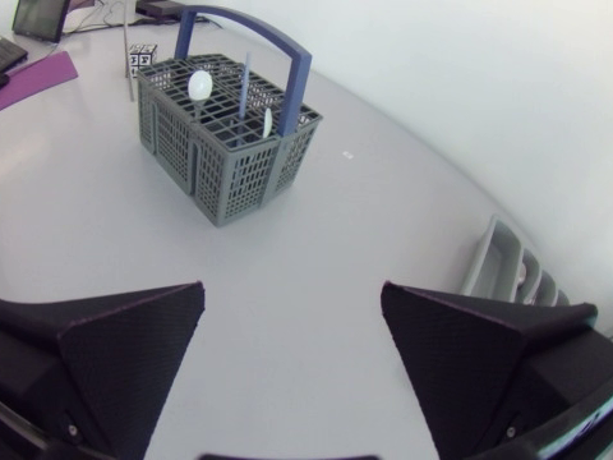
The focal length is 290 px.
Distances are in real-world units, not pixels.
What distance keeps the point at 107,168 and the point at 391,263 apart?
0.422 meters

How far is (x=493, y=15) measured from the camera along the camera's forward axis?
40.3cm

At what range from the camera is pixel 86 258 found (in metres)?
0.254

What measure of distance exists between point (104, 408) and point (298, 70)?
0.267m

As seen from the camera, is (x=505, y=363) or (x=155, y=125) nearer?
(x=505, y=363)

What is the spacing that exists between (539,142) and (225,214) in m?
0.690

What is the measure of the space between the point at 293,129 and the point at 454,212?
0.394 metres

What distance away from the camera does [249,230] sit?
0.352 m

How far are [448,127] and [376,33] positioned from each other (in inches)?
11.74

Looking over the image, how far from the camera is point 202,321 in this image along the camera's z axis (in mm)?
267

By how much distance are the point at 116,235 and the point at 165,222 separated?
0.063 m

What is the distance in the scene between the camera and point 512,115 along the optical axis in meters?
0.510

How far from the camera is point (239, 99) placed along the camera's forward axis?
0.306 meters

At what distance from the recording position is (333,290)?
338 mm

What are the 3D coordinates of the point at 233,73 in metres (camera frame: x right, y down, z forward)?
(-0.101, -0.216, 0.351)

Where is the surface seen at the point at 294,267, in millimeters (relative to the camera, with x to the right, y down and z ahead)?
(-14, 44, 341)

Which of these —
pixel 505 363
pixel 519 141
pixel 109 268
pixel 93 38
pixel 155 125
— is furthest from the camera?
pixel 93 38

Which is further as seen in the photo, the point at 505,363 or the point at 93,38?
the point at 93,38

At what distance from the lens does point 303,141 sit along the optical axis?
1.128ft

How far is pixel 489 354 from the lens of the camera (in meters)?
0.049

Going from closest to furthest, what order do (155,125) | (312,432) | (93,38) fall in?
(312,432), (155,125), (93,38)

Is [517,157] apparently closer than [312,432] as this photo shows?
No

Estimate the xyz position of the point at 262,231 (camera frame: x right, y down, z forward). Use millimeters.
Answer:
(-54, 3, 357)
